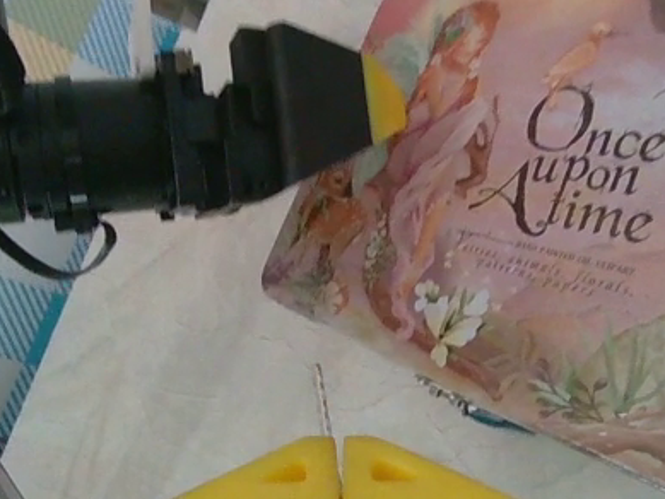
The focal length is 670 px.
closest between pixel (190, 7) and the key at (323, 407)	pixel (190, 7)
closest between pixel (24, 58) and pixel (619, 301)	pixel (619, 301)
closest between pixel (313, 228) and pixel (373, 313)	pixel (373, 313)
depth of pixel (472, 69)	27.8 cm
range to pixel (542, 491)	29.9 cm
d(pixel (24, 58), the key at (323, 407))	55.5 cm
